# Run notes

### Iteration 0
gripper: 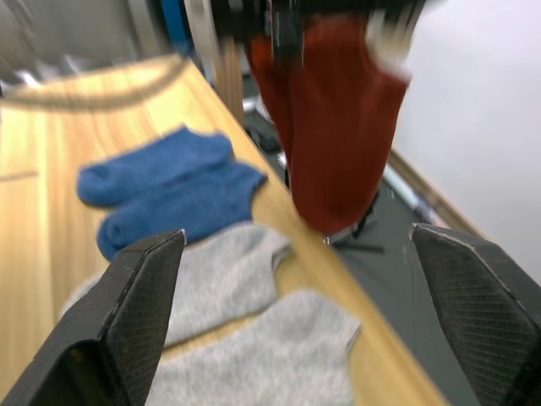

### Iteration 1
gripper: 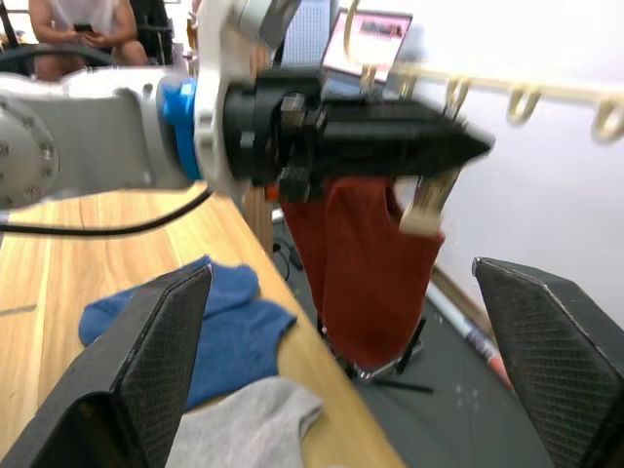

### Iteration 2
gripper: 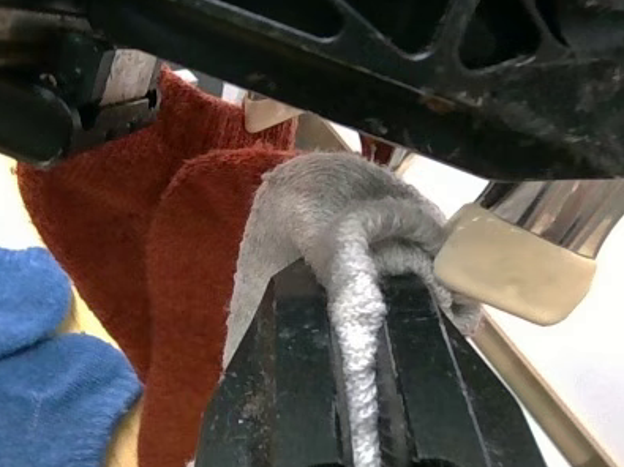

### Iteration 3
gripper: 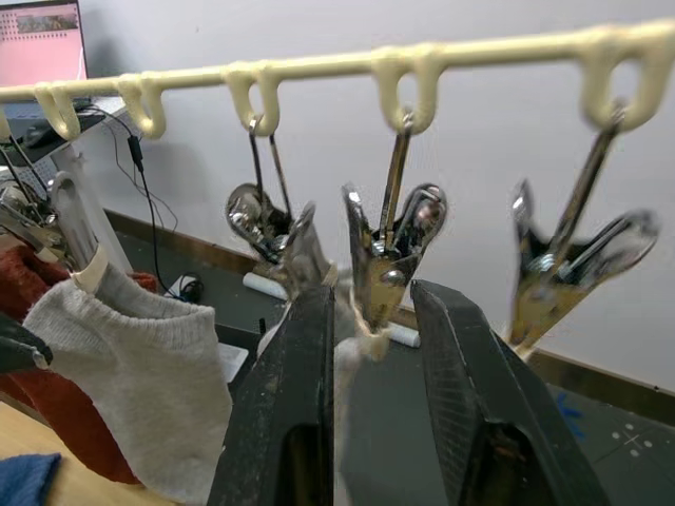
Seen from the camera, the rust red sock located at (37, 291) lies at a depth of 20.1 centimetres.
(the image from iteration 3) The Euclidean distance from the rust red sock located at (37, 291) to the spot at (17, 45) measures 127.1 centimetres.
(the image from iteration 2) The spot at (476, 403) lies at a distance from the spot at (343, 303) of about 1.7 centimetres.
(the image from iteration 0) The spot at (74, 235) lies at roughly 32.8 centimetres from the camera.
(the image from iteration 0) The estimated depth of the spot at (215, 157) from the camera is 40.7 centimetres.
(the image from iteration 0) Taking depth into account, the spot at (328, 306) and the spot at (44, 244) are 27.7 centimetres apart.
